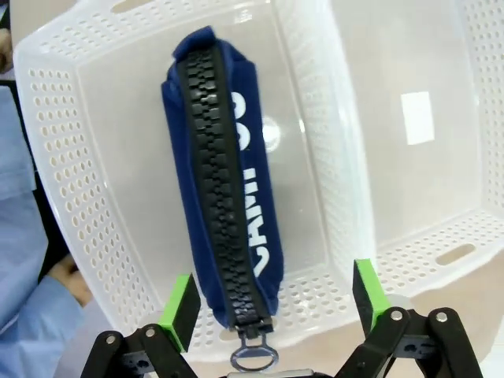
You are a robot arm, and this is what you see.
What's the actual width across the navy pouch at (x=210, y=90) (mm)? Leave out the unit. 75
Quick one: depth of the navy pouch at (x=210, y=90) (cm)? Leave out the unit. 14.5
